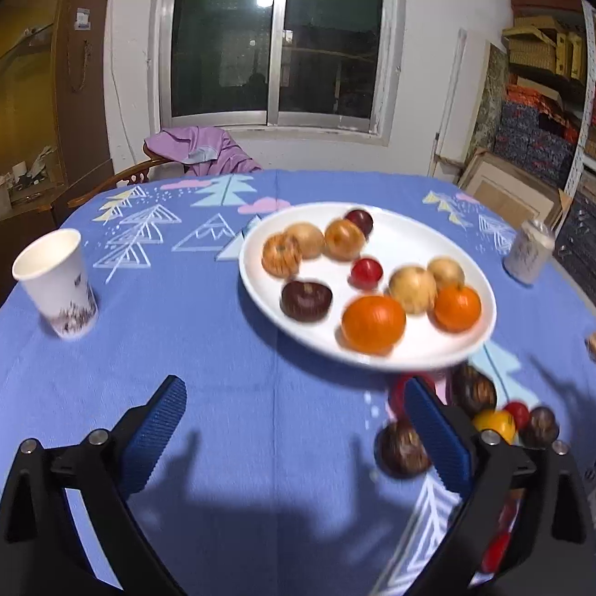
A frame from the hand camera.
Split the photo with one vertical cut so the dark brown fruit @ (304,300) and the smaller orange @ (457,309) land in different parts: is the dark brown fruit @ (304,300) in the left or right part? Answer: left
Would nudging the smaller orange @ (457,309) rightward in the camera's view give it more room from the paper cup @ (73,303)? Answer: yes
